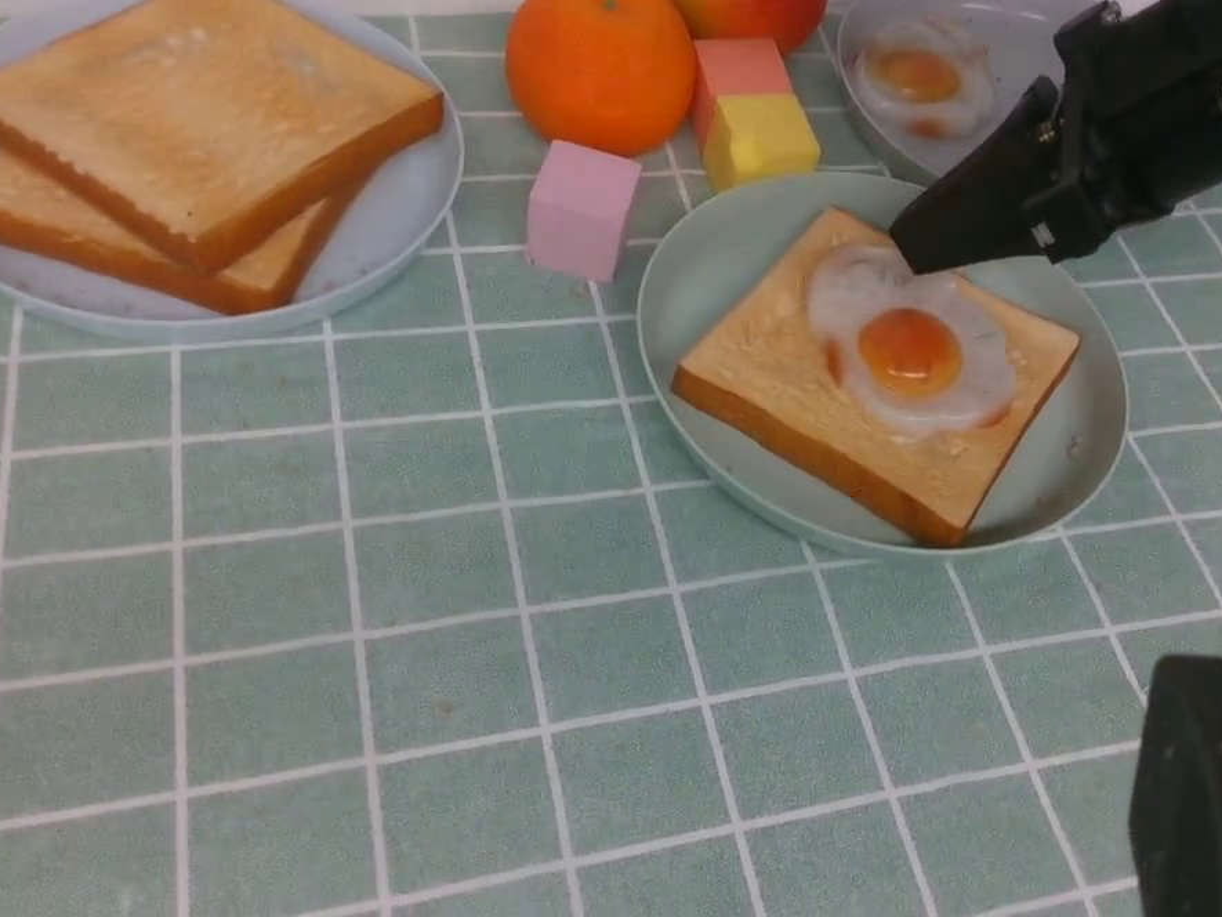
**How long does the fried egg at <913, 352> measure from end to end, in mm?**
89 mm.

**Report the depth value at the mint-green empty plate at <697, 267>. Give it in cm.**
50 cm.

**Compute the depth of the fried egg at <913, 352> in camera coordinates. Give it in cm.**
45 cm.

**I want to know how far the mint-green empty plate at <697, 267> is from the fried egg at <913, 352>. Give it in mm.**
104 mm.

